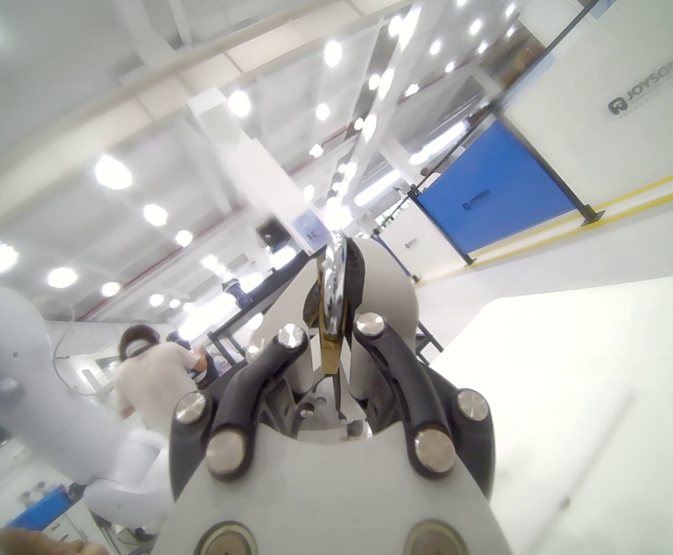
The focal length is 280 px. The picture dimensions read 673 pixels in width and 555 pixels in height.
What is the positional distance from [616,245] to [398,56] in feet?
13.864

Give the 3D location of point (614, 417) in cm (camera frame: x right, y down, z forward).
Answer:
(29.4, 14.9, 27.3)

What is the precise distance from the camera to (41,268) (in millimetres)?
3587

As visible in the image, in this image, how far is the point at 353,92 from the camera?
4615mm

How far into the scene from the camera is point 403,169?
6220 mm

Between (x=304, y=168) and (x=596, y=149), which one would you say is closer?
(x=596, y=149)

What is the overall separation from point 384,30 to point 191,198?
4039mm

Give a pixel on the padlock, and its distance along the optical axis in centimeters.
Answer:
(330,323), 12.1 centimeters

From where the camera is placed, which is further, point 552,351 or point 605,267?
point 605,267

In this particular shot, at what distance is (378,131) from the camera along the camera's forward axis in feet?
17.750

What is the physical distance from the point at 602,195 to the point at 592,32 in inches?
41.78

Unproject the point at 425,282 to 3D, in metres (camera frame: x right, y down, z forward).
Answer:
(1.276, 0.086, 4.014)

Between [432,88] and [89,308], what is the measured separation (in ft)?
26.693

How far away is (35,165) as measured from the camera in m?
2.204

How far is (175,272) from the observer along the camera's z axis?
573.6 centimetres

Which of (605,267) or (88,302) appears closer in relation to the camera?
(605,267)

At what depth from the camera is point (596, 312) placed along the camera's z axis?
0.408 meters

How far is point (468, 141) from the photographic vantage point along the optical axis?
2347 millimetres
